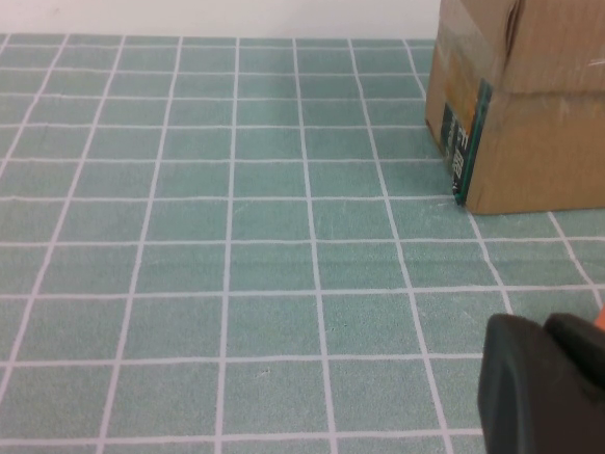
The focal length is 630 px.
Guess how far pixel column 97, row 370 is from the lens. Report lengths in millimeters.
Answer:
Approximately 292 mm.
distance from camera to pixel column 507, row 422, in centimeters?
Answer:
Close to 9.8 cm.
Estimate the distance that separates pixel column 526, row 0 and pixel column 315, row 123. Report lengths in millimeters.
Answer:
Approximately 193 mm.
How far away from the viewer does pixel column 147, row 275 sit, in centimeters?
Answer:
Roughly 33.9 cm.
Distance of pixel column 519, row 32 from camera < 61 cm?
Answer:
yes
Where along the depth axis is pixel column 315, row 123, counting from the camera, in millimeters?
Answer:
Close to 463 mm.
